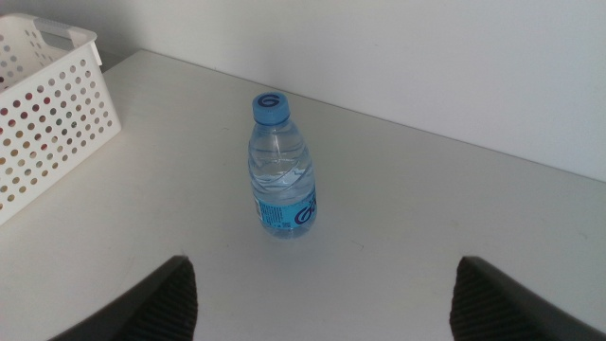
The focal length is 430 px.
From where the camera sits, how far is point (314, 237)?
47.0cm

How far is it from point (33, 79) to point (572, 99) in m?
0.584

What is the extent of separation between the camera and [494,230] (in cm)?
45.9

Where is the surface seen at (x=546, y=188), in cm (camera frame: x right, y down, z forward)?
(28.2, 2.1, 49.8)

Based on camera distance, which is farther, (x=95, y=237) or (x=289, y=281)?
(x=95, y=237)

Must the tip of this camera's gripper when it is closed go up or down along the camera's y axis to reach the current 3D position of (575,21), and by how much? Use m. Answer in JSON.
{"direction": "up", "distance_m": 0.173}

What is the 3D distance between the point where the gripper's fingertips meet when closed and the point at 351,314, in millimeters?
305

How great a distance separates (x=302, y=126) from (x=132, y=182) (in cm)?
23.9

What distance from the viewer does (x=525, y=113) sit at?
49.8 centimetres

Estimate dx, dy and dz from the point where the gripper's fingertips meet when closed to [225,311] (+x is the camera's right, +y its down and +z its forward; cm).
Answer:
(-8.1, 10.5, 29.5)

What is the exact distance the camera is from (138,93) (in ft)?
2.274

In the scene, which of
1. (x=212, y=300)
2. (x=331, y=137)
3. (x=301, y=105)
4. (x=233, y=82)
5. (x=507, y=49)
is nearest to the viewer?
(x=212, y=300)

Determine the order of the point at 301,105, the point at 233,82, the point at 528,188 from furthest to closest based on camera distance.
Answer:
the point at 233,82 > the point at 301,105 > the point at 528,188

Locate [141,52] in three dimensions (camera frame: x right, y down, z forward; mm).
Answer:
(-297, -215, 791)

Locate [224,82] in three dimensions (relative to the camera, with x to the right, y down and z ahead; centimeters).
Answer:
(-12.8, -14.2, 70.0)

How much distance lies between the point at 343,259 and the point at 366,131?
0.694 feet

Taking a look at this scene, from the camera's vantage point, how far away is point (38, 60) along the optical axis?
0.622m

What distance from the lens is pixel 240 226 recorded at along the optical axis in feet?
1.587

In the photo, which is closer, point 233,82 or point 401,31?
point 401,31

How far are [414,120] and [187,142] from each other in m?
0.315

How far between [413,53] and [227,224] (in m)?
0.300

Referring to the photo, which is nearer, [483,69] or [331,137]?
[483,69]

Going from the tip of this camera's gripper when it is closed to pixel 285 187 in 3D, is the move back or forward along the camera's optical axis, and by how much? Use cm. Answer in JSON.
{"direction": "forward", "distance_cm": 29.0}

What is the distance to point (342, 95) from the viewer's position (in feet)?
2.033

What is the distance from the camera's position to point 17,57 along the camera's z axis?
0.611 meters

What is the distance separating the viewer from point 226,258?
0.456 metres

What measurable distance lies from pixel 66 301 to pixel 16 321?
0.048 metres
